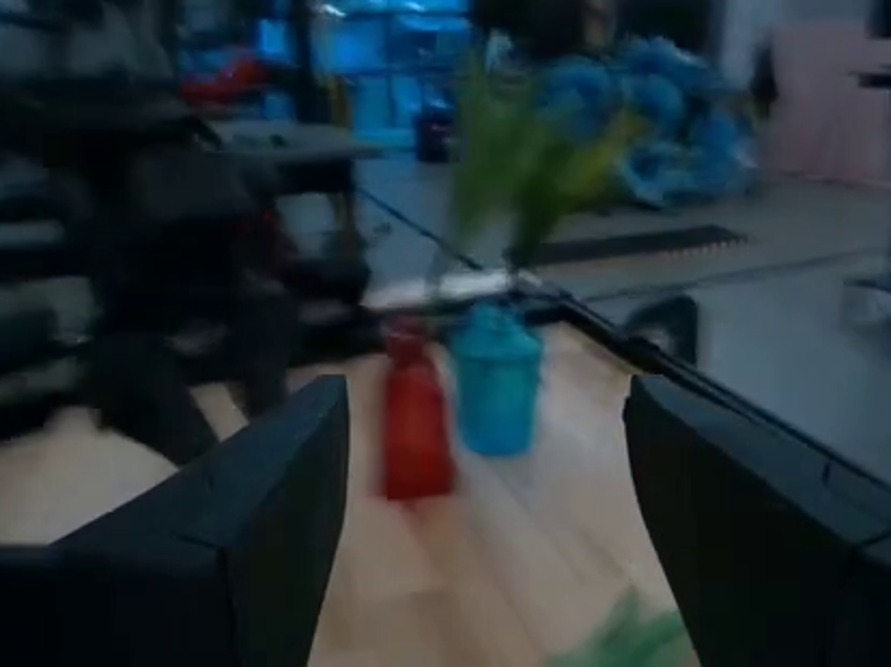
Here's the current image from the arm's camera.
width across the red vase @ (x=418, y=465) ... 0.038m.
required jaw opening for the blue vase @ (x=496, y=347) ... 0.056m.
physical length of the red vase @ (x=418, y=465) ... 0.112m.
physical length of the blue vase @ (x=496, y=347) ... 0.103m.
